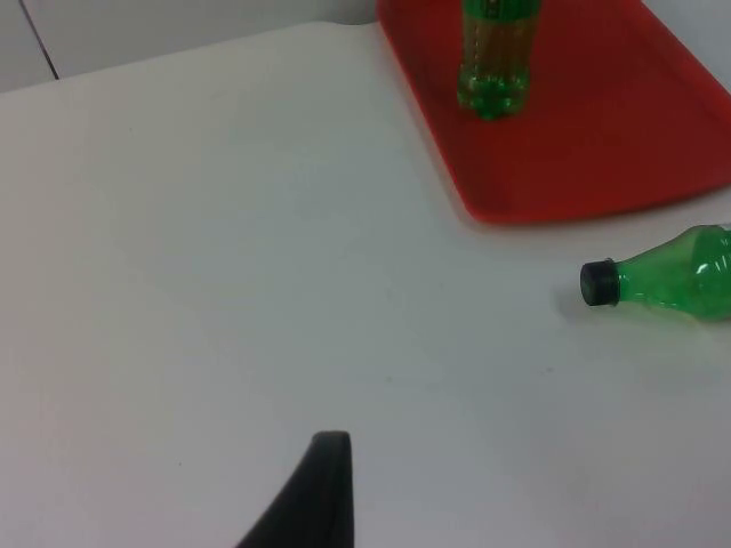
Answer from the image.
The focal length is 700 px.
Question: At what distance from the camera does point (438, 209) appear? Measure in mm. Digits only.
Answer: 558

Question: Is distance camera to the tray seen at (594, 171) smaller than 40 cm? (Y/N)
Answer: N

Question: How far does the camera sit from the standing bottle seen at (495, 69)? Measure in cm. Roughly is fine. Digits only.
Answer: 58

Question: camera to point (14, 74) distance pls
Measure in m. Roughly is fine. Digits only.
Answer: 0.68

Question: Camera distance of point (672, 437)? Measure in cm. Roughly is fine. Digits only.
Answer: 42

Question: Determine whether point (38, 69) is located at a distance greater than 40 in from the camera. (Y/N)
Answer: N

